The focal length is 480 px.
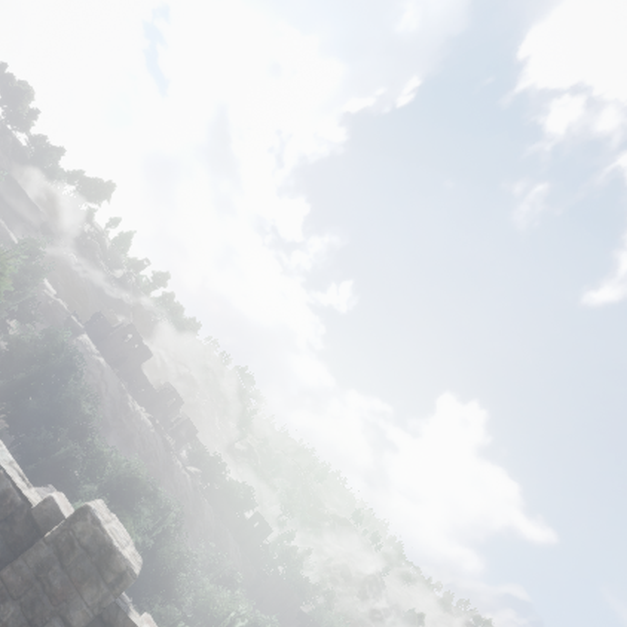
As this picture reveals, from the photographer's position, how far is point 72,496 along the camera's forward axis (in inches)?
1487

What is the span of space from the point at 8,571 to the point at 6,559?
1.44 ft

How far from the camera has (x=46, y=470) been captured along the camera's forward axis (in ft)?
127

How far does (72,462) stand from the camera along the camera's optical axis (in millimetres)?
39354

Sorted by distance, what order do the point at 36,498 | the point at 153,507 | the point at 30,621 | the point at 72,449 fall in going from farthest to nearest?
the point at 153,507 > the point at 72,449 > the point at 36,498 > the point at 30,621

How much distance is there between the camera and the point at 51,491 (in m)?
31.5

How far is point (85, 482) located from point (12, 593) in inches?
1644

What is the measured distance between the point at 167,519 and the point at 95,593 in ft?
143

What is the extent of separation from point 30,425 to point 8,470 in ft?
134

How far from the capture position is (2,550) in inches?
257

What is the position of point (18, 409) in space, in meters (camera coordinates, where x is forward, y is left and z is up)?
(39.81, 25.77, -8.36)

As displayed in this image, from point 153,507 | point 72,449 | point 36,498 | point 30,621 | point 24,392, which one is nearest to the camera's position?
point 30,621

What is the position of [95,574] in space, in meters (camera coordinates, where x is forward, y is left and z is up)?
(6.40, 3.06, -3.63)

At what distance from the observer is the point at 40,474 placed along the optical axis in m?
38.5

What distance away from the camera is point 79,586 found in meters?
6.31

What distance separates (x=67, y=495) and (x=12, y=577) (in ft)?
125

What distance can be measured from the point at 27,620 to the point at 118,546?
53.1 inches

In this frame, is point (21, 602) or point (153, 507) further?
point (153, 507)

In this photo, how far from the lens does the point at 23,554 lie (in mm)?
6266

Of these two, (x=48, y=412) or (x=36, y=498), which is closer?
(x=36, y=498)

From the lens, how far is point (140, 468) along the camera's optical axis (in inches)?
1714

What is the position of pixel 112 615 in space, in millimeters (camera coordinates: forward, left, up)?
(6619, 2931, -4355)

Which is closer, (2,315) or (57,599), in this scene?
(57,599)
